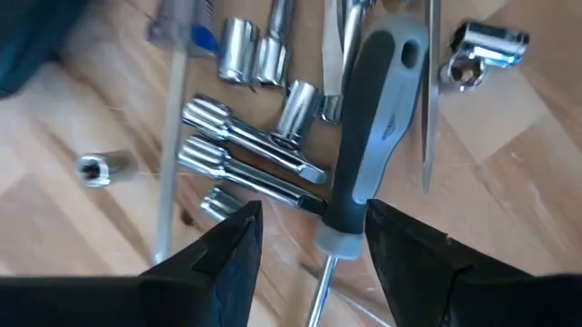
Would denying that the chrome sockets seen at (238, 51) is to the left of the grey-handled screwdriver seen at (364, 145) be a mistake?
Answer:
Yes.
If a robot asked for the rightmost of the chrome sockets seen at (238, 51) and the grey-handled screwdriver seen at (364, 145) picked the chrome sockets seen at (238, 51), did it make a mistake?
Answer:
Yes.
